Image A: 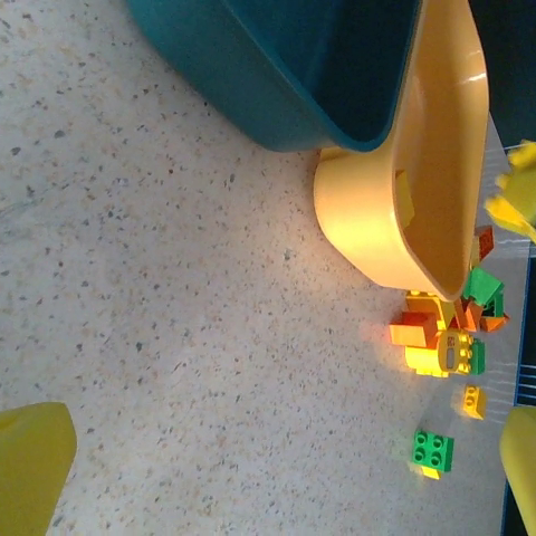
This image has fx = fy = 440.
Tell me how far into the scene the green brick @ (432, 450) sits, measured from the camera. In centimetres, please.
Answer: 41.4 centimetres
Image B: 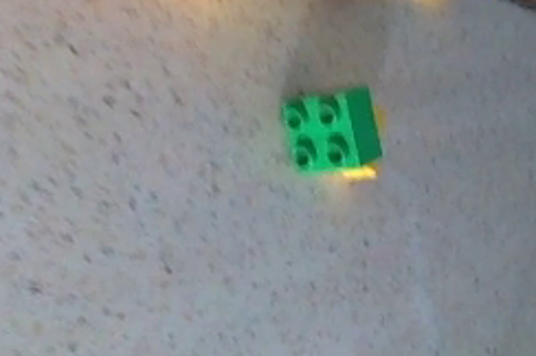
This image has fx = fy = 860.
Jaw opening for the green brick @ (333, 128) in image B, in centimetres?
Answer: 3.8 centimetres
